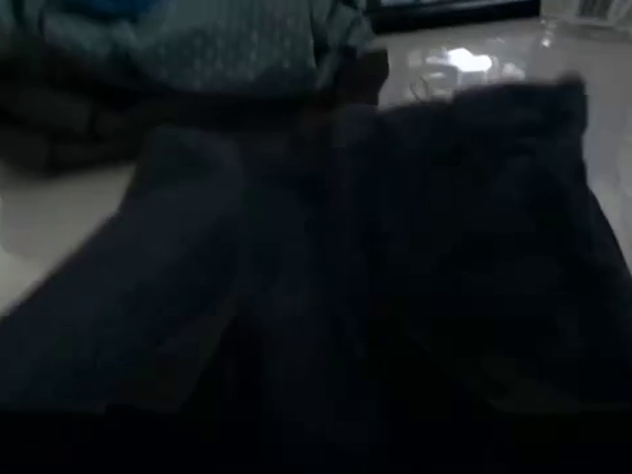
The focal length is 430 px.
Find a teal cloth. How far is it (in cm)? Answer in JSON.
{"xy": [254, 48], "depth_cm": 22.6}
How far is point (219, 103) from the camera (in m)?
0.246
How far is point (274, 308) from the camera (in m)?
0.117
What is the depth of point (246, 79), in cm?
23.2
